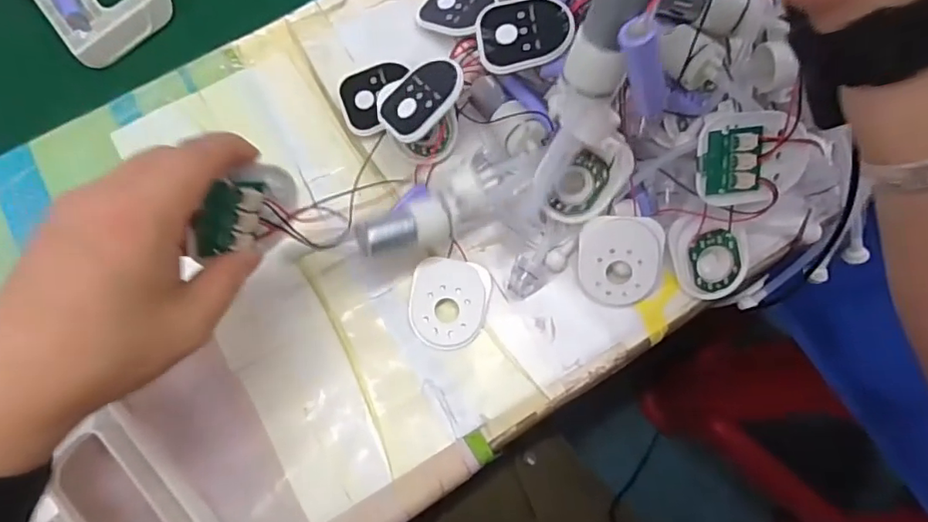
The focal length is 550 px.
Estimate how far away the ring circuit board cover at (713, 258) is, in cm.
35.1
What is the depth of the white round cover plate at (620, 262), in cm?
34.1
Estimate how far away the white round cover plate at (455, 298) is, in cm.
35.1
